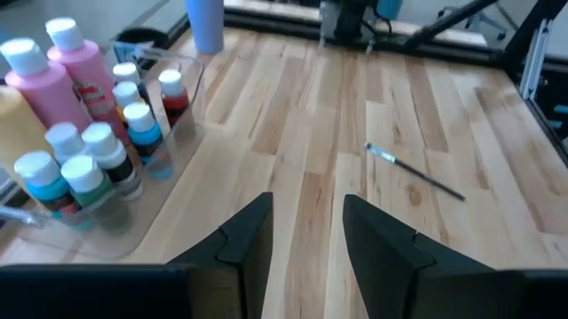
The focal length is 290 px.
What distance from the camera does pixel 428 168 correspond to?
0.42 metres

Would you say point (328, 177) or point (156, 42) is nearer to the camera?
point (328, 177)

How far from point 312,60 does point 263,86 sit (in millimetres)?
146

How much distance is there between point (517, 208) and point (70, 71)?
572mm

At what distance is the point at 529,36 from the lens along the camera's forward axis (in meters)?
0.58

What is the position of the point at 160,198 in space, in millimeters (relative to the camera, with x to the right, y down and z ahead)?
(-156, 46, 355)

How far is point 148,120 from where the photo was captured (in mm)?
313

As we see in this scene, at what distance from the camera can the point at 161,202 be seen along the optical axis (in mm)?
351

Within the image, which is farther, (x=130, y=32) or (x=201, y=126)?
(x=130, y=32)

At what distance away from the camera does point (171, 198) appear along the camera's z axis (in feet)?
1.17

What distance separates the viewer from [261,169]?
399 mm

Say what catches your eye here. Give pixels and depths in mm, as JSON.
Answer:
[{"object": "tall pink bottles", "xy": [67, 71], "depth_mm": 292}]

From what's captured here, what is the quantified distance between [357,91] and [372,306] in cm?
50.6

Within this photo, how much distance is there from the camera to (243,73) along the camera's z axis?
55.3cm

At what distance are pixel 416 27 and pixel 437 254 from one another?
33.01 inches

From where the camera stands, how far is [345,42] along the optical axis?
646mm

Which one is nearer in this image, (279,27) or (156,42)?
(156,42)

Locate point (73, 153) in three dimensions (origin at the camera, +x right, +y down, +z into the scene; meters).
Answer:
(-0.211, -0.008, 0.282)
